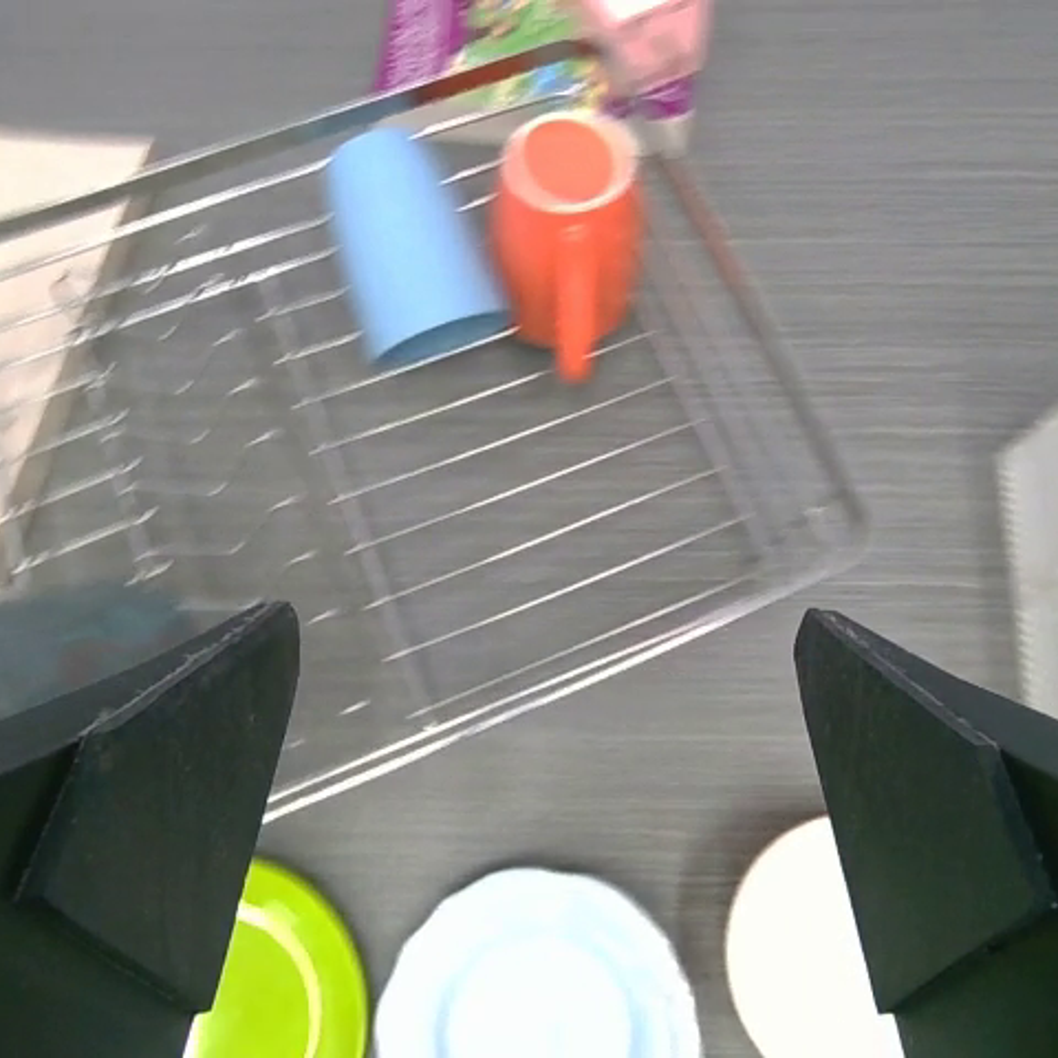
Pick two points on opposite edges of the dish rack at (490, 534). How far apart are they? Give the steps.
True size ≈ 31.8 cm
Opposite edges: (233, 144), (480, 729)
Apparent size = √((480 − 233)² + (729 − 144)²) = 635 px
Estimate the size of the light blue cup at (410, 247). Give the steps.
True size ≈ 12.0 cm
Opposite edges: (371, 130), (446, 354)
Apparent size = √((446 − 371)² + (354 − 130)²) = 236 px
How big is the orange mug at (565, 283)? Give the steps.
True size ≈ 12.3 cm
Opposite edges: (565, 113), (565, 378)
Apparent size = 378 − 113 = 265 px
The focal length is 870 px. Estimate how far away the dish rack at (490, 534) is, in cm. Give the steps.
Depth = focal length × true size ÷ apparent size = 870 × 31.8 ÷ 635 = 43.6 cm
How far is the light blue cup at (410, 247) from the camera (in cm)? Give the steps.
Depth = focal length × true size ÷ apparent size = 870 × 12.0 ÷ 236 = 44.2 cm
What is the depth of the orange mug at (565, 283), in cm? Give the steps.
Depth = focal length × true size ÷ apparent size = 870 × 12.3 ÷ 265 = 40.4 cm
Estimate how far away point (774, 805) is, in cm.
43.6
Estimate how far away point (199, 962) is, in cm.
11.0
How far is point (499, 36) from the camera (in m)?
0.550
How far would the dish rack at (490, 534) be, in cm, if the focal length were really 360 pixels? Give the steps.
Depth = focal length × true size ÷ apparent size = 360 × 31.8 ÷ 635 = 18.0 cm
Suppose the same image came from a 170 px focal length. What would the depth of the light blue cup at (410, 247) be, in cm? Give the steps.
Depth = focal length × true size ÷ apparent size = 170 × 12.0 ÷ 236 = 8.6 cm
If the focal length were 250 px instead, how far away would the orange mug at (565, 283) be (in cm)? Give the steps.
Depth = focal length × true size ÷ apparent size = 250 × 12.3 ÷ 265 = 11.6 cm
